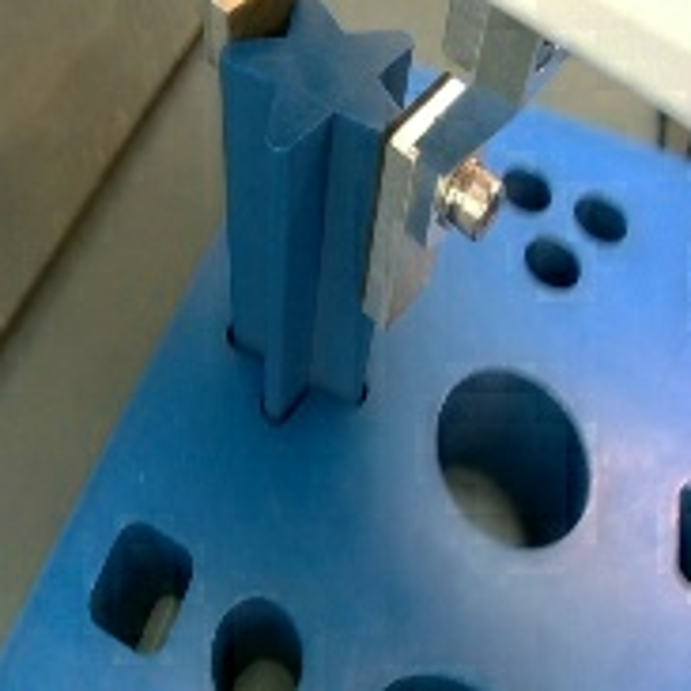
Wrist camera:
Operator: In terms of distance to the camera, which is greater: the spot at [205, 681] or the spot at [137, 88]?
Robot: I'd go with the spot at [137, 88].
Operator: How much farther than the spot at [379, 496] is the spot at [575, 137] from the camera (inches)?
Robot: 2.8 inches, approximately.
Operator: Is the spot at [20, 492] less than 4 inches away from where the picture was taken?
Robot: no
Operator: How far from the spot at [20, 492] is the spot at [436, 564] (inches)?
Robot: The distance is about 6.0 inches.
Operator: The spot at [436, 564] is less than 8 inches from camera, true?
Robot: yes
